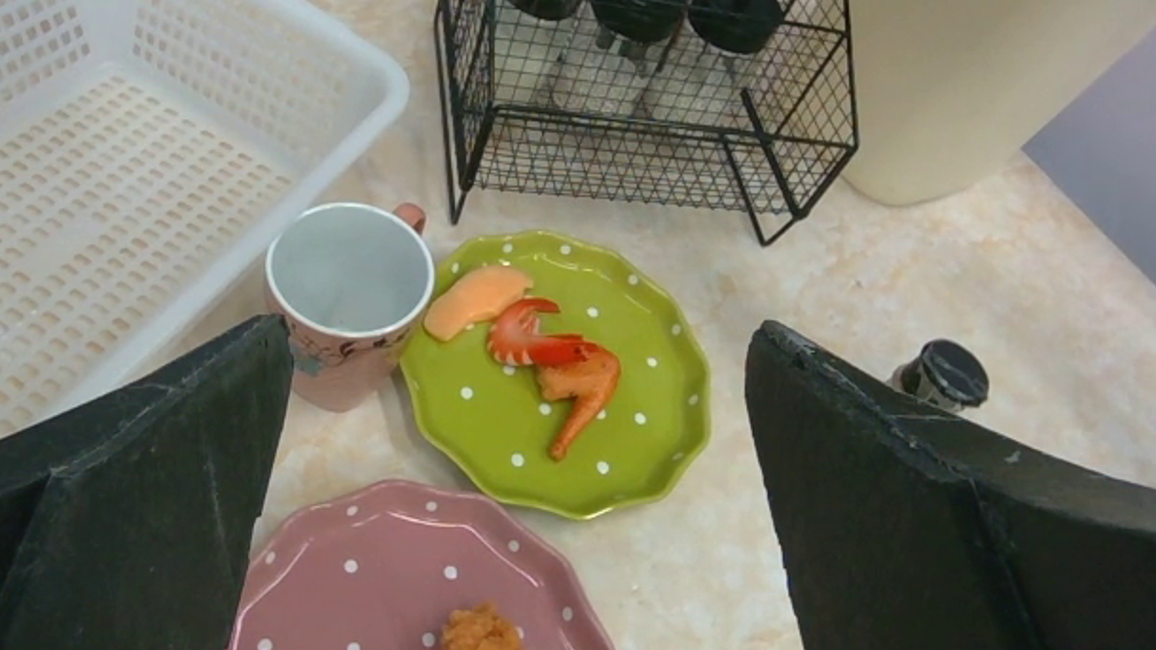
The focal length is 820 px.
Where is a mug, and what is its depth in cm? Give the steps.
Pixel: (347, 262)
Edge pixels: (350, 203), (350, 408)
Size in pixels = 408 - 203 = 205 px
Real size ≈ 11.3 cm
Depth = focal length · real size / size in pixels = 820 · 11.3 / 205 = 45.2 cm
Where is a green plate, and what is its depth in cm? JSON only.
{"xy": [487, 419], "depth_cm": 47.3}
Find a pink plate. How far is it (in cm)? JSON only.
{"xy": [404, 552], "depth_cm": 41.4}
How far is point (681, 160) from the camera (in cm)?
66.7
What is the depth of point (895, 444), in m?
0.09
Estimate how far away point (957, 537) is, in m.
0.08
